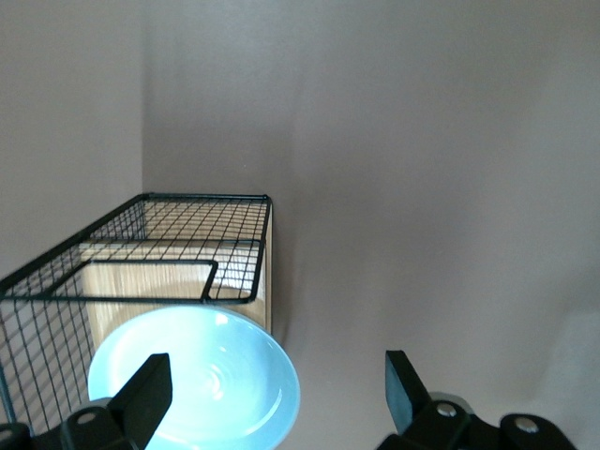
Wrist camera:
Work out which of point column 17, row 275 and point column 541, row 105 is closer to the camera. Use a full sentence.
=> Between point column 17, row 275 and point column 541, row 105, the one closer to the camera is point column 17, row 275.
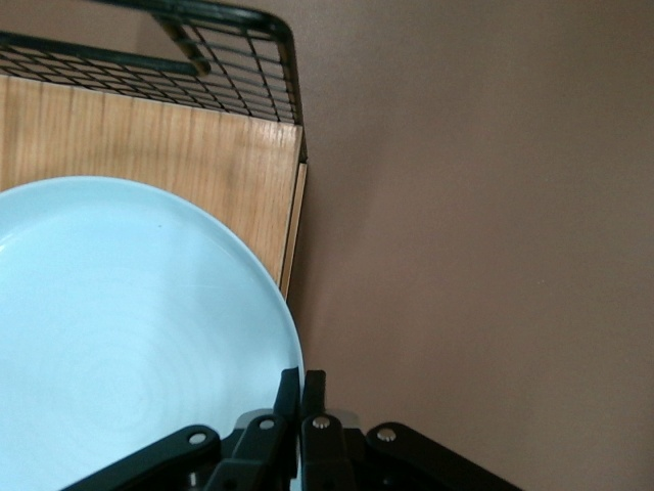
Work out which of point column 145, row 101 and point column 585, row 182 is closer to the camera. Use a full sentence.
=> Between point column 145, row 101 and point column 585, row 182, the one closer to the camera is point column 145, row 101.
